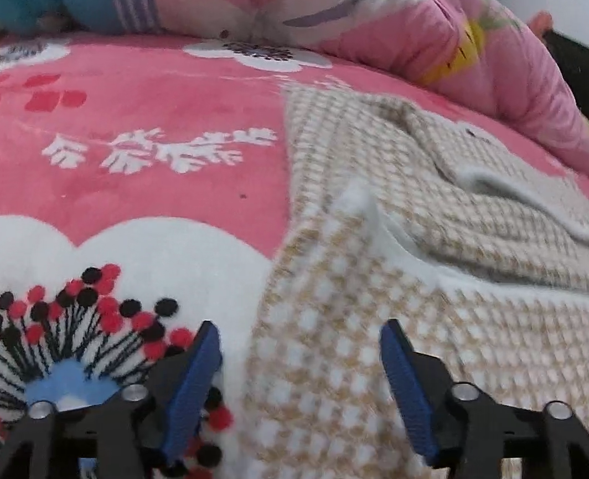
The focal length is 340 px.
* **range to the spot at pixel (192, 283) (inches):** 6.0
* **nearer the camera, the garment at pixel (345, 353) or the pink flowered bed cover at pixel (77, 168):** garment
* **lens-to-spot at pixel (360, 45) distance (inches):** 22.0
